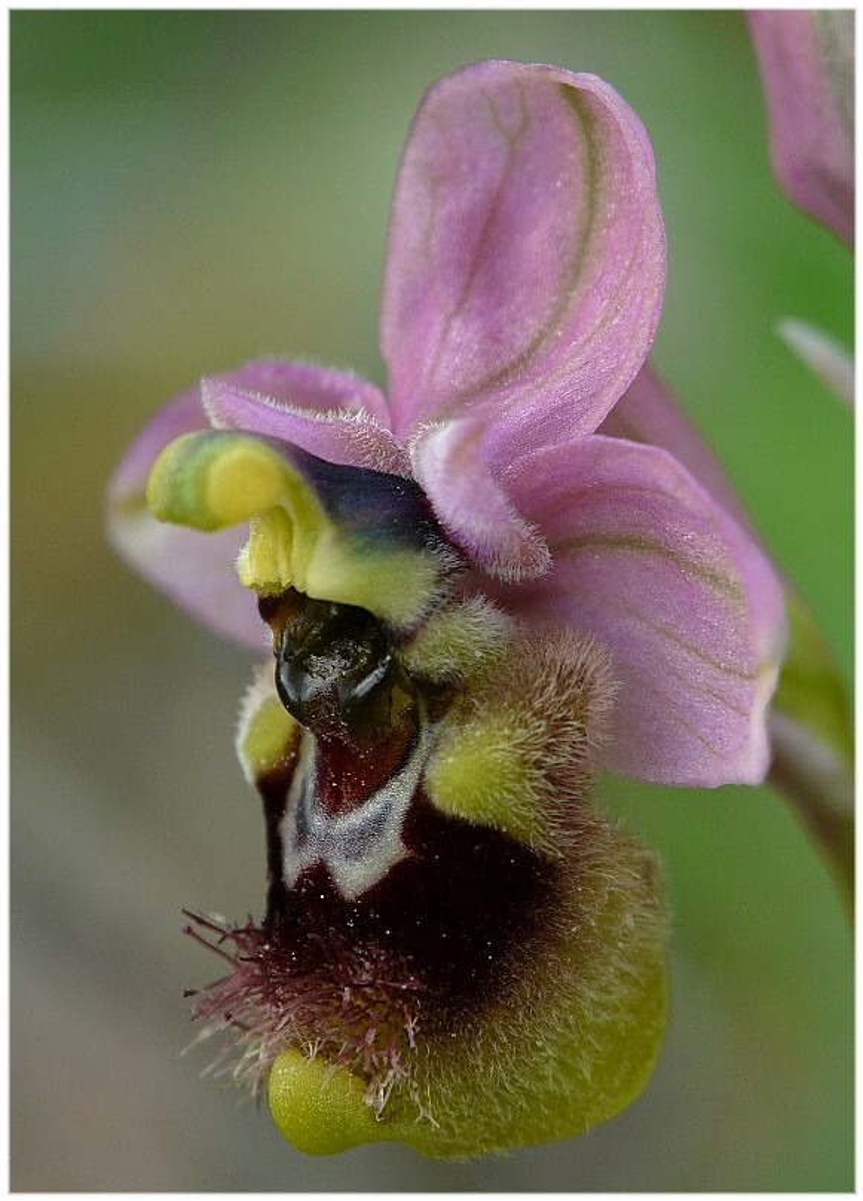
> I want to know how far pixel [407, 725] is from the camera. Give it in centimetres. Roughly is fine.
About 4 centimetres.
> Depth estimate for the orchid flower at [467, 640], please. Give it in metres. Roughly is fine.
About 0.04 metres.
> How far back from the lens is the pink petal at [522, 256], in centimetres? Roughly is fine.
About 4 centimetres.
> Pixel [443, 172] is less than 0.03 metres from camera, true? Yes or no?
No.
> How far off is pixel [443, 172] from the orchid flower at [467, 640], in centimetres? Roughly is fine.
About 1 centimetre.
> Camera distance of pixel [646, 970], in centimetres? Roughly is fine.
About 4 centimetres.
